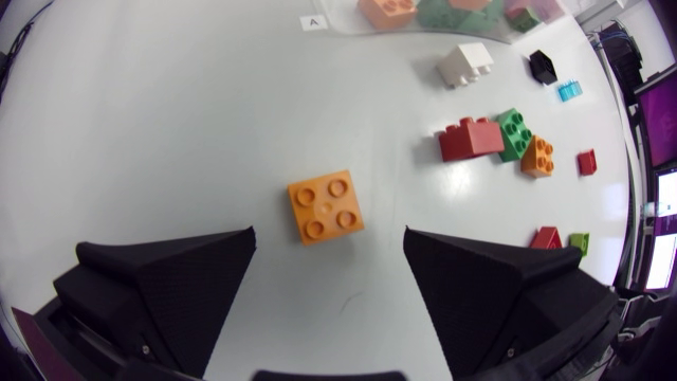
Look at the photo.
Please report the distance between the lens and pixel (x=237, y=134). Roughly is fine.
132 mm.
If I'm looking through this camera, how far away is pixel (x=159, y=22)? Roughly is fine.
134 mm.
What's the distance to pixel (x=181, y=40) from the camera position? Roughly is fine.
135 mm.
Pixel (x=348, y=254) — depth? Roughly is fine.
133 mm.
Estimate the true distance between pixel (x=348, y=254) and pixel (x=159, y=22). Roughly is fine.
231 mm.
Could you estimate how far pixel (x=167, y=181) is from the camera? Roughly is fine.
122 mm.
